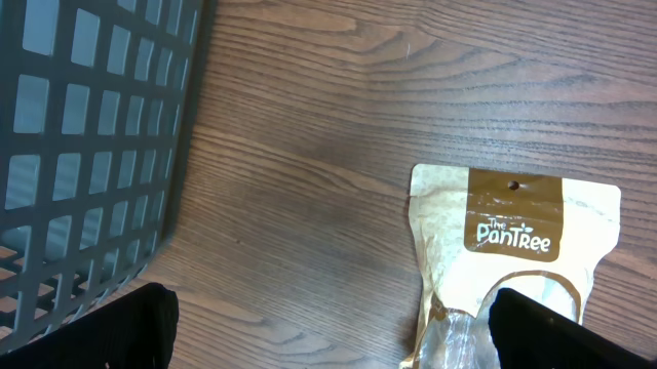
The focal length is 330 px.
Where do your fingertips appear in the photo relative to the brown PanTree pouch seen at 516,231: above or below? below
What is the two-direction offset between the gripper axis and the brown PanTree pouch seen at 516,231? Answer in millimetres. right: 139 millimetres; down: 67 millimetres
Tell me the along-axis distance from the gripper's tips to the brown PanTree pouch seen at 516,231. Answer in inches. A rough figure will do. 5 inches
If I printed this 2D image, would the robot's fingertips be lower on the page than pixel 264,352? no
